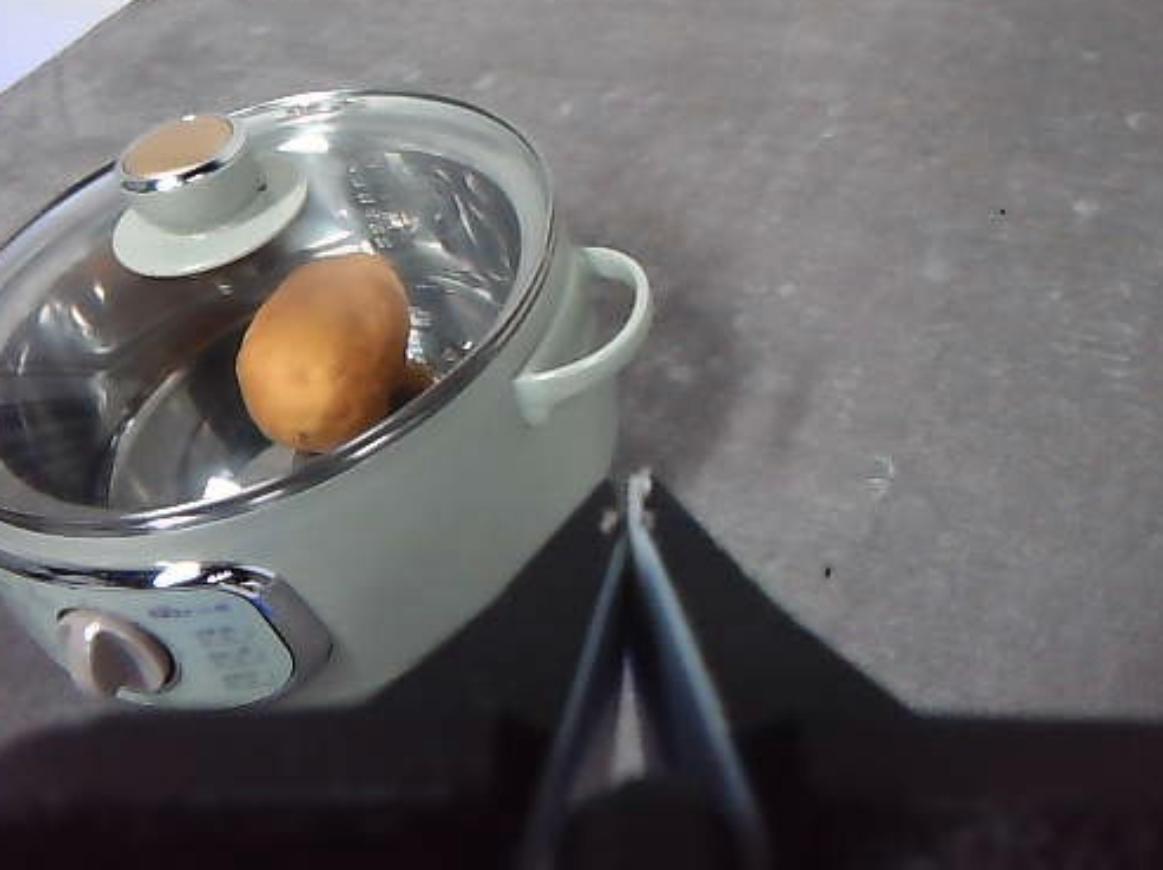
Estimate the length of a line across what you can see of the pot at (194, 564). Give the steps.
Actual size ≈ 23.6 cm
Opposite edges: (17, 614), (546, 173)
Size in the image = √((546 - 17)² + (614 - 173)²) = 689 px
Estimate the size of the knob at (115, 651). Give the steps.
Actual size ≈ 3.2 cm
Opposite edges: (64, 651), (166, 651)
Size in the image = 166 - 64 = 102 px
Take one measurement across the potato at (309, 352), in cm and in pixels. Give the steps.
Actual size ≈ 6.4 cm
Opposite edges: (239, 352), (404, 352)
Size in the image = 404 - 239 = 165 px
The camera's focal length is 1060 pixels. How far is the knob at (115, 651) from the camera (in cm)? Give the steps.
Distance = focal length × actual size / size in the image = 1060 × 3.2 / 102 = 33.3 cm
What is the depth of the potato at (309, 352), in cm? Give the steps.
Distance = focal length × actual size / size in the image = 1060 × 6.4 / 165 = 41.1 cm
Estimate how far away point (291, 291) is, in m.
0.44
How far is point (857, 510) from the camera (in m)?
0.44
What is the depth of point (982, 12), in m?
0.71
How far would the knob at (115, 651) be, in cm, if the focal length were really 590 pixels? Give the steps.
Distance = focal length × actual size / size in the image = 590 × 3.2 / 102 = 18.5 cm
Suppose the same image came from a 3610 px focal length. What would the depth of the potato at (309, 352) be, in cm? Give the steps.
Distance = focal length × actual size / size in the image = 3610 × 6.4 / 165 = 140.0 cm
